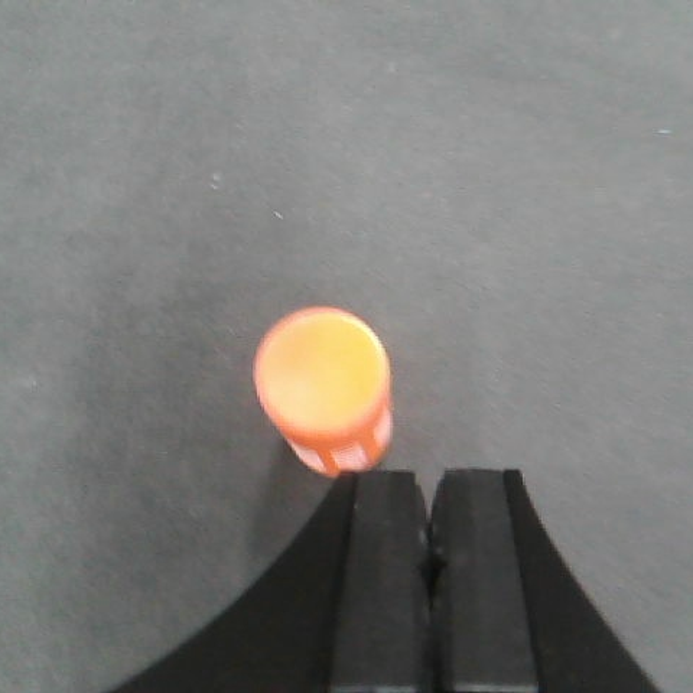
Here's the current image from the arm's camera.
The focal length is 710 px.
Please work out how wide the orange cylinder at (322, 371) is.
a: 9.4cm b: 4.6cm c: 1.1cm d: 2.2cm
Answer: b
